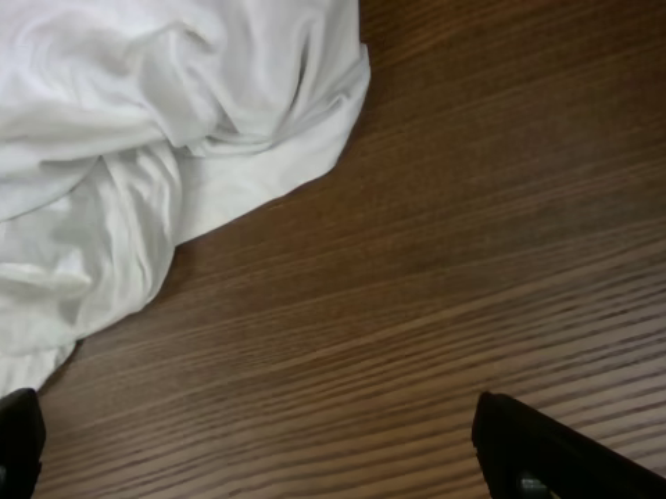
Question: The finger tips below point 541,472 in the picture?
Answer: No

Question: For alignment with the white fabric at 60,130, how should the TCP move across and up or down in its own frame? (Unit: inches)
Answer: Left: 4.5 in and up: 1.1 in

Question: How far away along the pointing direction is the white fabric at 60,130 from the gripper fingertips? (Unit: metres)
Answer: 0.174 m

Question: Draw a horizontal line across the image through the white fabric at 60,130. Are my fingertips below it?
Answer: Yes

